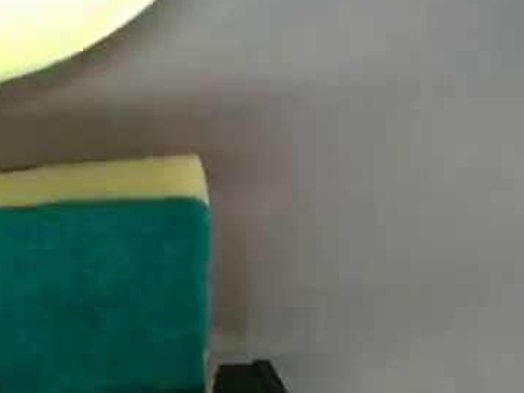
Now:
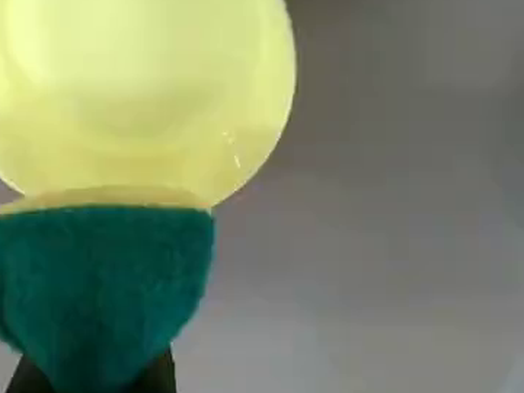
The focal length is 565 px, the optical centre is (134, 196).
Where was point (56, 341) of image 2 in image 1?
moved
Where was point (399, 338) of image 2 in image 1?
[519, 339]
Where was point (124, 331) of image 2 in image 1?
moved
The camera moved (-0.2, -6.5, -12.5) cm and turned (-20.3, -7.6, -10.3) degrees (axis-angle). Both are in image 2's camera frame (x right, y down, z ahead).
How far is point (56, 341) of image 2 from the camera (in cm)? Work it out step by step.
In image 1: it moved, so can't triangulate
Estimated depth ≈ 12.3 cm
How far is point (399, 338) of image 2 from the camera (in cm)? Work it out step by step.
In image 1: (519, 339)
Lens distortion: too large to triangulate
Estimated depth ≈ 28.4 cm
